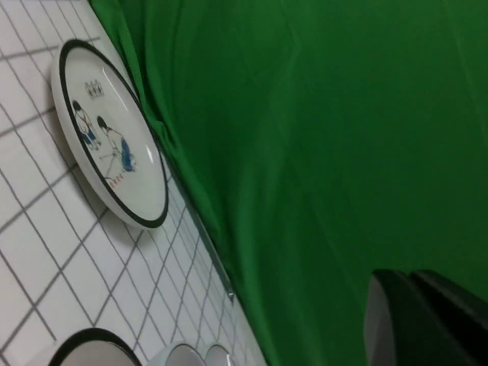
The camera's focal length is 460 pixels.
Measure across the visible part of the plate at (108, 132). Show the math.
Actual size ≈ 17.7 cm
Edge pixels: (67, 41), (150, 228)
Size in the image = sqrt((150 - 67)^2 + (228 - 41)^2) = 205 px
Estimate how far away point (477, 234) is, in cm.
72.0
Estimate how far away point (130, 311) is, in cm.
37.7
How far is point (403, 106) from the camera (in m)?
0.64
